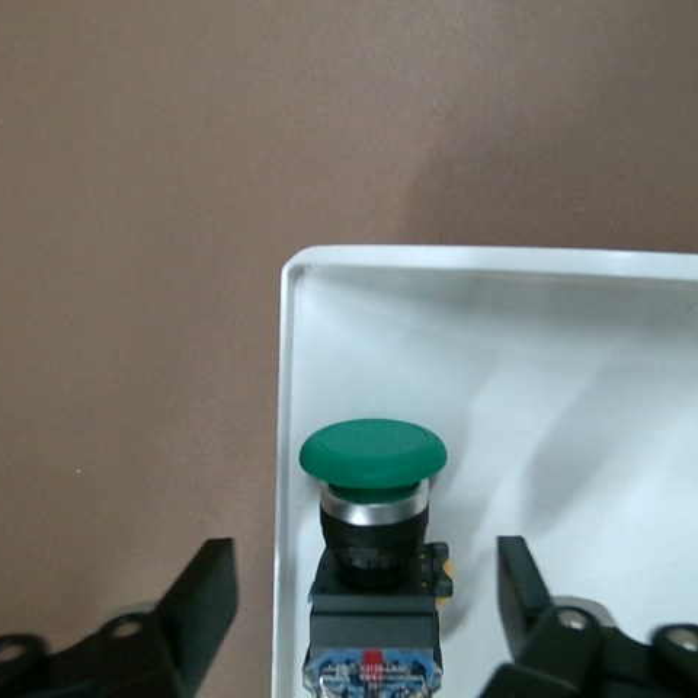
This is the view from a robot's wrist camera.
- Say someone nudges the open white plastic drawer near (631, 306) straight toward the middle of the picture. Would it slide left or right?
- Left
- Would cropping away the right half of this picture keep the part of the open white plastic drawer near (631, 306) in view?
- No
